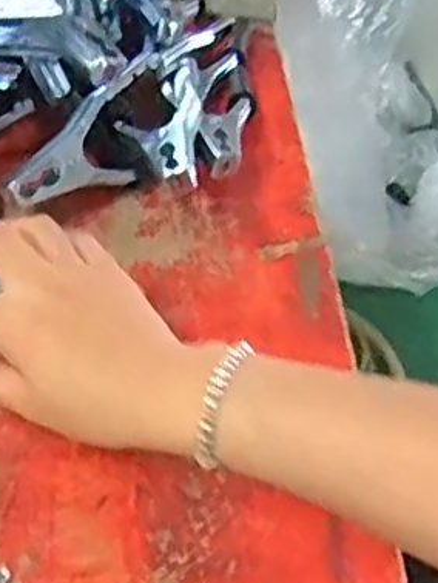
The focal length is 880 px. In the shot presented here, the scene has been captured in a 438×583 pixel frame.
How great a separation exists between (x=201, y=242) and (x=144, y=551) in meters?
0.206

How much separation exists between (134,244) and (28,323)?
16.8 cm

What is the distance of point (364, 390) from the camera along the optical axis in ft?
1.196

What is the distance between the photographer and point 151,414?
37.8 cm

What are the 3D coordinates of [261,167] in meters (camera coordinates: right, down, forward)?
(0.030, -0.089, 0.628)

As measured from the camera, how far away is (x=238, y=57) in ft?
2.257

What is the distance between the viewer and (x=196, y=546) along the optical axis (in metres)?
0.426

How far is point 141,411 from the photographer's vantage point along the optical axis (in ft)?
1.245

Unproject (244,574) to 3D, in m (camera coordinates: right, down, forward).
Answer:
(0.011, 0.126, 0.419)

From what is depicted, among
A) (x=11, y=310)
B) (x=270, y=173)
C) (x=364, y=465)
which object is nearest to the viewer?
(x=364, y=465)

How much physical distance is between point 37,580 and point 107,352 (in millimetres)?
107

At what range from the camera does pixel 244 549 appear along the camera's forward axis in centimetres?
42.7

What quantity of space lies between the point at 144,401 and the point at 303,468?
0.231 feet

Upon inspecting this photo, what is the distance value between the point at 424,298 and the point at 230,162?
1.231 m

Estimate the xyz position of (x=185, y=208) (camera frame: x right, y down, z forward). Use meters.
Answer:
(-0.022, -0.054, 0.581)

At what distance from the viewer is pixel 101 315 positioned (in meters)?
0.395

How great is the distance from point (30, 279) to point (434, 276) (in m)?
1.431

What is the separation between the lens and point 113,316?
1.307 ft

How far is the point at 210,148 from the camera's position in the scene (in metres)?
0.574

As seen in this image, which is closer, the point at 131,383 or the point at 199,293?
the point at 131,383

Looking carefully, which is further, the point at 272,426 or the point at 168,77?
the point at 168,77

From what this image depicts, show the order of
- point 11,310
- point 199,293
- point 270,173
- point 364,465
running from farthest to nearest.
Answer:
1. point 270,173
2. point 199,293
3. point 11,310
4. point 364,465

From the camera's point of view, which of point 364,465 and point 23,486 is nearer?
point 364,465
